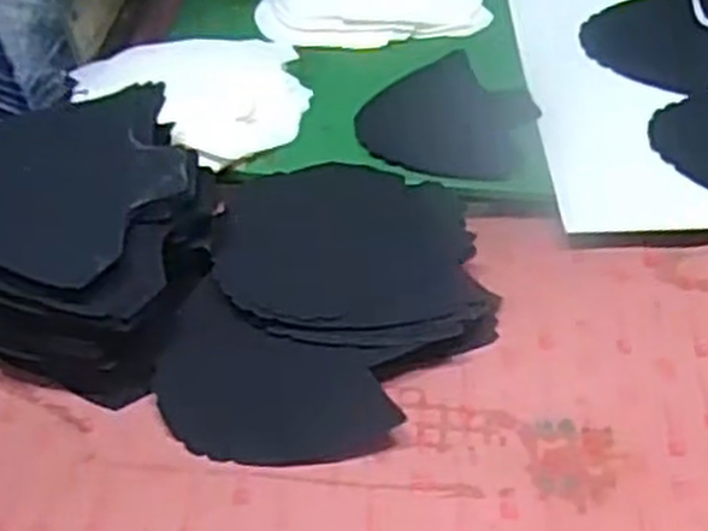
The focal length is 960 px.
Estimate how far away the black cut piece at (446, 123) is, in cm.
101.8
